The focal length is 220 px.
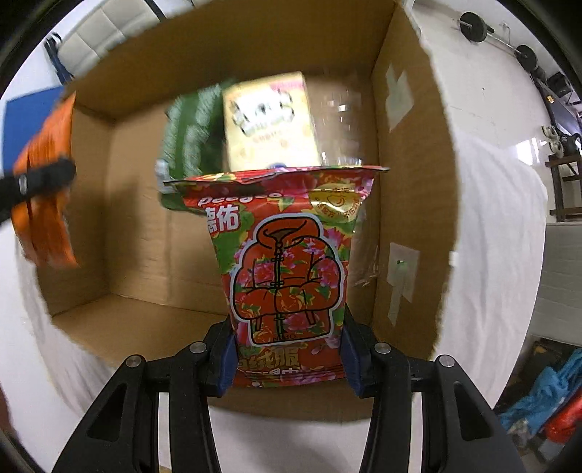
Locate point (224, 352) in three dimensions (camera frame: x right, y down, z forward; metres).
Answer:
(-0.025, 0.040, 0.077)

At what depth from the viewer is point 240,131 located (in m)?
0.14

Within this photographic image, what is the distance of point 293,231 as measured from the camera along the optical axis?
0.08m

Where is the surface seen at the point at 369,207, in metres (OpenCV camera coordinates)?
(0.067, -0.032, 0.176)

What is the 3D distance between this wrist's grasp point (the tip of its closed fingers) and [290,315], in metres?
0.04

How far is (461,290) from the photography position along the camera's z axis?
0.17 meters

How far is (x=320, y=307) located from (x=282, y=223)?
0.123 feet

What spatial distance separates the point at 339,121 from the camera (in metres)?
0.17

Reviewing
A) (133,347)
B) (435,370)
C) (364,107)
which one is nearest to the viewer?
(435,370)

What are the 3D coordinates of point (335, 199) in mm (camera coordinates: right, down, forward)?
(17, -17, 82)

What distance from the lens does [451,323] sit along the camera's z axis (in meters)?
0.17

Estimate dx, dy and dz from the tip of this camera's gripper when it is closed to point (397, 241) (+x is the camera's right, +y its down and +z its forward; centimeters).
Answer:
(7.4, -4.0, 1.3)

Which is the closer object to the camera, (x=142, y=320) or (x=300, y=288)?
(x=300, y=288)

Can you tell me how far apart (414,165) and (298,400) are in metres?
0.15

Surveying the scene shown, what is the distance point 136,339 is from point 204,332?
0.06 m

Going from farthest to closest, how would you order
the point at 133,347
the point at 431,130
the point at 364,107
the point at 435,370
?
the point at 364,107 > the point at 133,347 > the point at 431,130 > the point at 435,370

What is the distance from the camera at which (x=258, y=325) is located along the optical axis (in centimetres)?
8.9

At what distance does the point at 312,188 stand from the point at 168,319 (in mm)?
174

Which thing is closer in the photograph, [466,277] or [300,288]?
[300,288]

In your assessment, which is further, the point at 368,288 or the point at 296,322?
the point at 368,288

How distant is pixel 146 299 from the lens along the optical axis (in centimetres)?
21.1

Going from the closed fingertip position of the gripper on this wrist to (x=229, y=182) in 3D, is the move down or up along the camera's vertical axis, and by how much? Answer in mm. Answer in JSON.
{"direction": "up", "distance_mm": 60}

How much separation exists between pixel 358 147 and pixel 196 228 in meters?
0.16

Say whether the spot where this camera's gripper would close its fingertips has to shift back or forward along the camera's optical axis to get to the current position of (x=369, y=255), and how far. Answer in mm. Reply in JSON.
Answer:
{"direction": "forward", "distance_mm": 52}

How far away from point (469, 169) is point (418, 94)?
0.13 metres

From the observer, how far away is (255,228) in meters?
0.08

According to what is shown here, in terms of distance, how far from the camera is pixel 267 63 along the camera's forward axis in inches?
6.18
